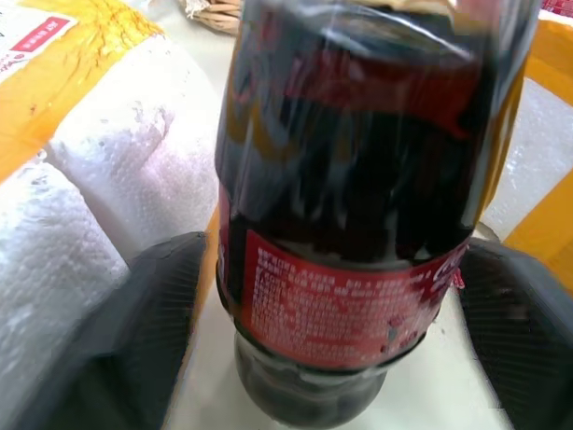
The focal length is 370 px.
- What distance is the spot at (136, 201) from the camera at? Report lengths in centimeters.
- ~9.8 centimeters
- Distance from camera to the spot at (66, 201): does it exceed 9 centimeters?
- nope
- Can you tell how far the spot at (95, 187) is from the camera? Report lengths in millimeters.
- ~87 millimeters
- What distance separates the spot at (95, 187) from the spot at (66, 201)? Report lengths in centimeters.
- ~1.7 centimeters
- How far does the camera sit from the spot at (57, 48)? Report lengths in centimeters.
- ~10.2 centimeters
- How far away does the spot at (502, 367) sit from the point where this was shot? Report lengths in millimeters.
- ~70 millimeters
